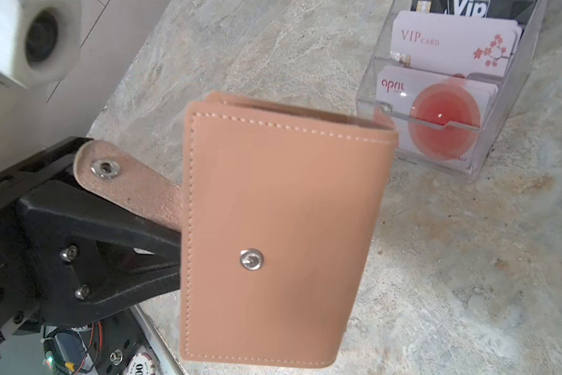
Which of the pale pink card at (x=453, y=43) or the metal stud would a right-to-left scan of the image pass over first?
Answer: The pale pink card
Under the convention that brightness falls off with distance from the lens in a depth image, which object shows up more dimly, the pale pink card at (x=453, y=43) or the metal stud?
Answer: The pale pink card
Which direction of camera yaw, right or left, would take the pale pink card at (x=453, y=43) farther from the middle of the image?
Answer: Left
If the photo were rotated 90 degrees clockwise, which would be further left: the pale pink card at (x=453, y=43) or the metal stud?
Answer: The metal stud
Measuring distance in pixels from the image's bottom edge, which of the metal stud or the pale pink card at (x=453, y=43) is closer?
Answer: The metal stud
Moving at the same steady speed straight from the camera, which could the gripper reach last, the pale pink card at (x=453, y=43) or the metal stud?
Answer: The pale pink card
